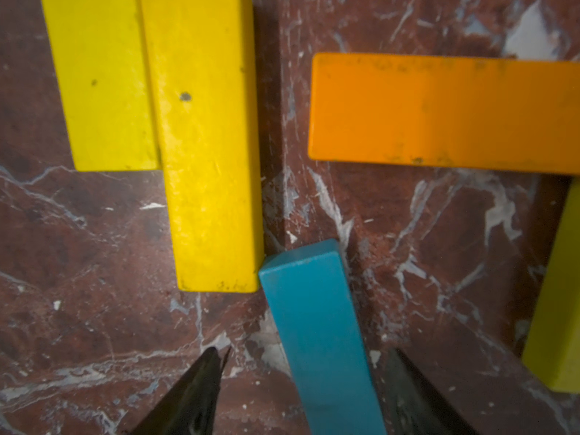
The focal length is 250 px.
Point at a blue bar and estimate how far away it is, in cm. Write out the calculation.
Location: (308, 284)
Edges: (286, 355), (360, 336)
Size in the image = sqrt((360 - 286)**2 + (355 - 336)**2) = 76 px
True size ~ 2.8 cm
Depth = focal length * true size / size in the image = 250 * 2.8 / 76 = 9.2 cm
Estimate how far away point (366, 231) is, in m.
0.095
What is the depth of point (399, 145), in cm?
7.4
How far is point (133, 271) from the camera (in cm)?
10.6
